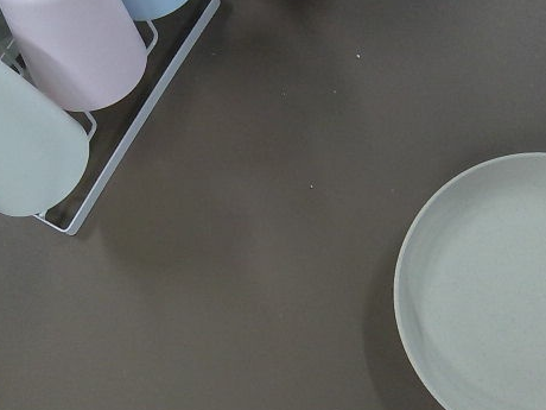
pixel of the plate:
<522, 301>
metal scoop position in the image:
not visible
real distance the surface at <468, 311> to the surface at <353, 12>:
24.8 cm
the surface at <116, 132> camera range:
43.9 cm
